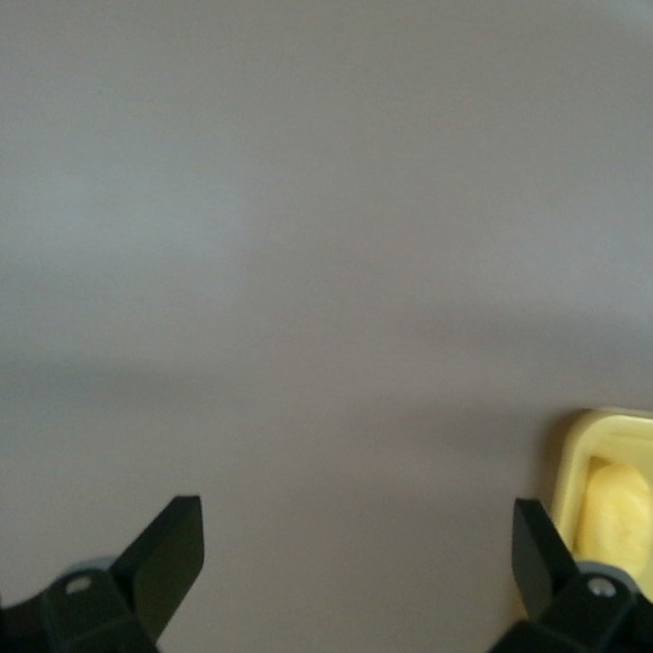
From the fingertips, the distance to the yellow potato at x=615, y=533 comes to 0.343 metres.
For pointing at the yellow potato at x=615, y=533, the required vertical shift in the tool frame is down.
